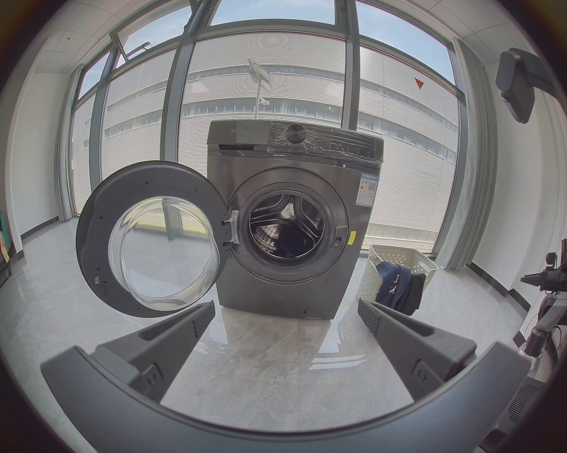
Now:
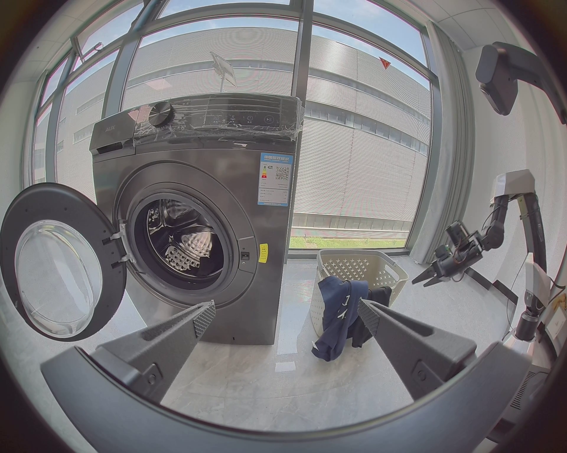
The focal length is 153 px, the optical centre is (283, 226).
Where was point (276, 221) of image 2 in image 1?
[363, 217]
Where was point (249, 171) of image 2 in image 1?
[353, 183]
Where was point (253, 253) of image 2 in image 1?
[344, 238]
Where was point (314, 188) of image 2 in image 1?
hidden
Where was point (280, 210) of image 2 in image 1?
[367, 210]
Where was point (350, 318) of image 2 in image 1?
[397, 294]
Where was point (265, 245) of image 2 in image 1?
[354, 232]
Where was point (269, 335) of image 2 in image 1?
[333, 309]
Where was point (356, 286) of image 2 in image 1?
[403, 269]
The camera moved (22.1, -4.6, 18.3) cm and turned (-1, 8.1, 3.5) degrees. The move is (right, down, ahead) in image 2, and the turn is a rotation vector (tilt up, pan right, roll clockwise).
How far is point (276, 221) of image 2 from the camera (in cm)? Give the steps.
Match in image 1: (363, 217)
Lens distortion: too large to triangulate
Depth ~ 34.8 cm
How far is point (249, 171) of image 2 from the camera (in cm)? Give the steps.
Match in image 1: (353, 183)
Lens distortion: too large to triangulate
Depth ~ 30.1 cm
